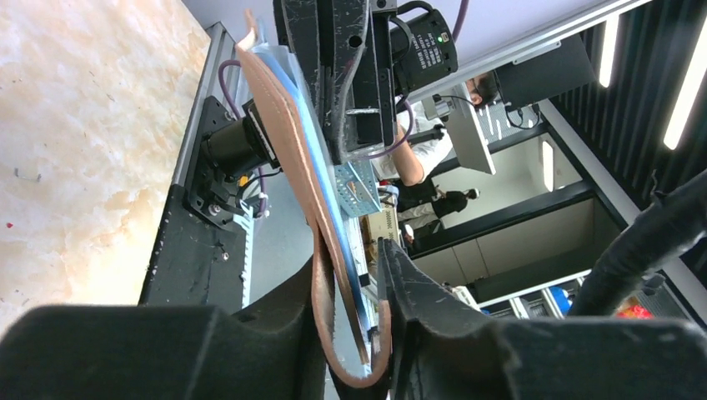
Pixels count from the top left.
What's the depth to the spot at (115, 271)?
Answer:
Roughly 27.5 cm from the viewpoint.
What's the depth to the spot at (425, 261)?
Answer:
Roughly 434.3 cm from the viewpoint.
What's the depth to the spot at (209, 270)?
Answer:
Roughly 36.9 cm from the viewpoint.
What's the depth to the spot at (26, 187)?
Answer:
Roughly 23.7 cm from the viewpoint.
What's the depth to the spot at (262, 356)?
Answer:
Roughly 4.8 cm from the viewpoint.
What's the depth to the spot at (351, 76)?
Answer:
Roughly 19.4 cm from the viewpoint.
